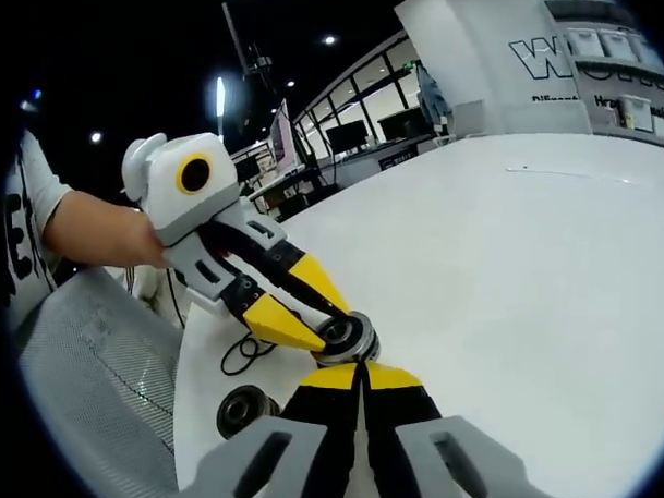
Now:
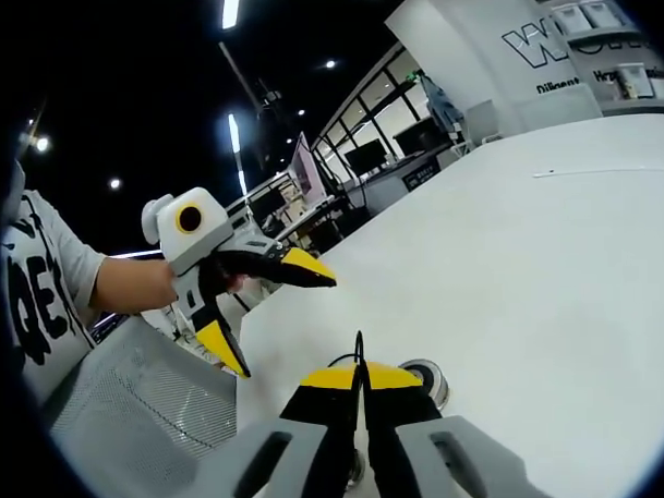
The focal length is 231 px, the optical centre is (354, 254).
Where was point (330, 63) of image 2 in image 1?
[330, 39]
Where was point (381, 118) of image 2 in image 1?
[369, 101]
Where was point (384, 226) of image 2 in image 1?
[353, 198]
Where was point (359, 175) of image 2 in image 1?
[336, 153]
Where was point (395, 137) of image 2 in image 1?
[379, 121]
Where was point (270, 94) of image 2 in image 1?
[261, 59]
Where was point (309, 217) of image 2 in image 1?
[277, 183]
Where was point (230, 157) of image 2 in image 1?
[213, 120]
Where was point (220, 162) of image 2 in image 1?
[202, 125]
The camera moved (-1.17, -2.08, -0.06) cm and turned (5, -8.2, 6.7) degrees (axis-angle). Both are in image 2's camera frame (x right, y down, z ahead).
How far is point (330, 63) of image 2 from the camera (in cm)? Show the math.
In image 1: (330, 39)
Lens distortion: too large to triangulate
Depth by eye ≈ 276.7 cm
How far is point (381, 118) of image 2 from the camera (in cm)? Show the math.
In image 1: (369, 101)
Lens distortion: too large to triangulate
Depth by eye ≈ 355.2 cm
